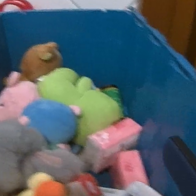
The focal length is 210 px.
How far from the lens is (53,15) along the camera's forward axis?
1.794ft

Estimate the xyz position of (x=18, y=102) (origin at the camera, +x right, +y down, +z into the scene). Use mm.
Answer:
(-157, 11, 403)

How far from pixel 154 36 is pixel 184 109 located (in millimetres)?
175

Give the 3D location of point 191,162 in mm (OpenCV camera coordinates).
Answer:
(43, 30, 87)

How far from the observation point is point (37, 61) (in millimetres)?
487

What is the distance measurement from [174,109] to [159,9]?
1.707 feet

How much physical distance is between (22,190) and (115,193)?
0.419ft

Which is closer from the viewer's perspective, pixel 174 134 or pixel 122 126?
pixel 174 134

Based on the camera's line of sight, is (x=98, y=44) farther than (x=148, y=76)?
Yes

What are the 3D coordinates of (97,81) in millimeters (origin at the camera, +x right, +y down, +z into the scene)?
(0, -53, 691)

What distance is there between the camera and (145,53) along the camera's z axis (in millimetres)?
443

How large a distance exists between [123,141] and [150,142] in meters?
0.055

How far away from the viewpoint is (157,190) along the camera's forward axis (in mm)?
347

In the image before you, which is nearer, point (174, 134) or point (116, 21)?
point (174, 134)

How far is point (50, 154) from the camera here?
0.298m

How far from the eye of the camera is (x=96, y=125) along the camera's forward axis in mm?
434

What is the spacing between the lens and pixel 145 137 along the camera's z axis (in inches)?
16.86

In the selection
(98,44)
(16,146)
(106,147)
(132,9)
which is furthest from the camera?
(98,44)

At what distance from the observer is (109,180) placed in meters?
0.442

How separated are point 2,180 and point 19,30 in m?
0.440

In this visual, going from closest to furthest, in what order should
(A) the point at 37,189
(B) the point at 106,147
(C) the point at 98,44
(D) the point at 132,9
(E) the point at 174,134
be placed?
(A) the point at 37,189 → (E) the point at 174,134 → (B) the point at 106,147 → (D) the point at 132,9 → (C) the point at 98,44

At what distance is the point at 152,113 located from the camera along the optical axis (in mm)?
402

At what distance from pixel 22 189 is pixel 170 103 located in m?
0.261
